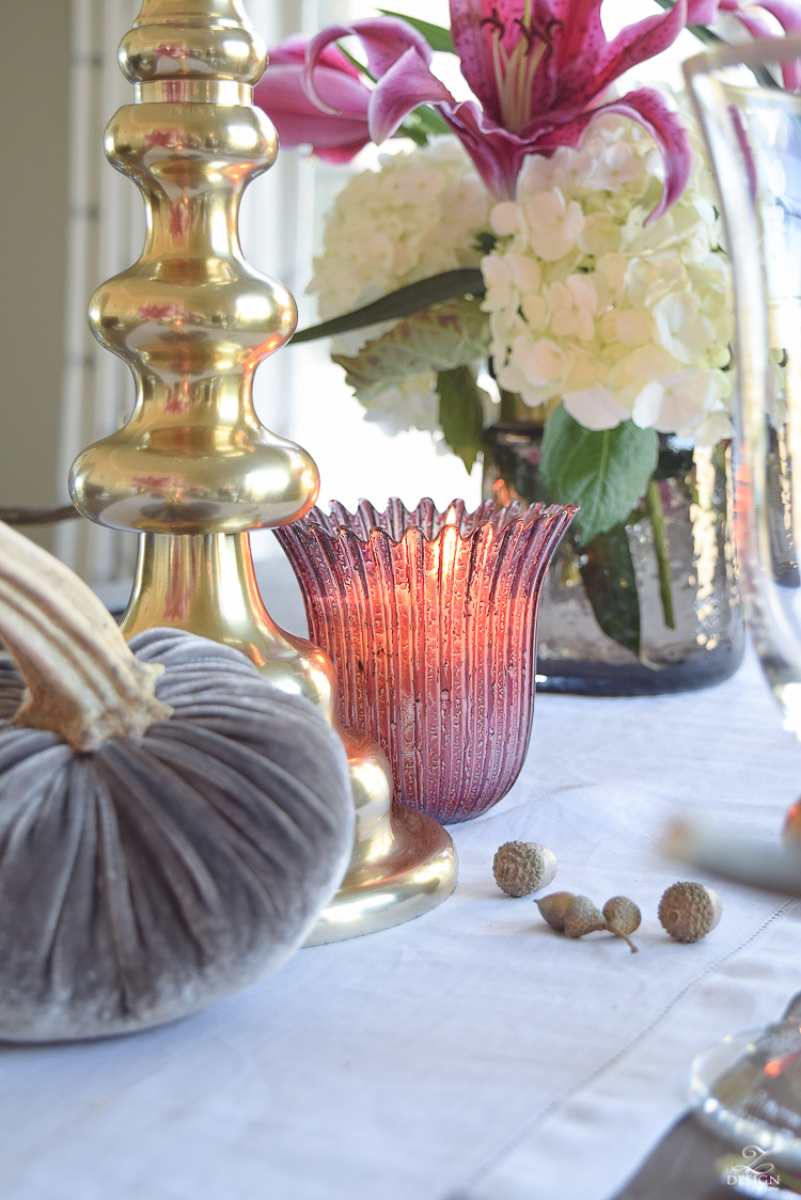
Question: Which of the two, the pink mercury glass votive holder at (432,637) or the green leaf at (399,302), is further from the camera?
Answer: the green leaf

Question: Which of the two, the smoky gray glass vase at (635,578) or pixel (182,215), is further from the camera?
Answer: the smoky gray glass vase at (635,578)

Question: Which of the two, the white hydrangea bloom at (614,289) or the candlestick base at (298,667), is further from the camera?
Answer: the white hydrangea bloom

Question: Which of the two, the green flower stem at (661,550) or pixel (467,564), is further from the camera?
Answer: the green flower stem at (661,550)

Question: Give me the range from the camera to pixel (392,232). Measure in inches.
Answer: ~34.6 inches

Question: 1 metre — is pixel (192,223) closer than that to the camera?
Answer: yes

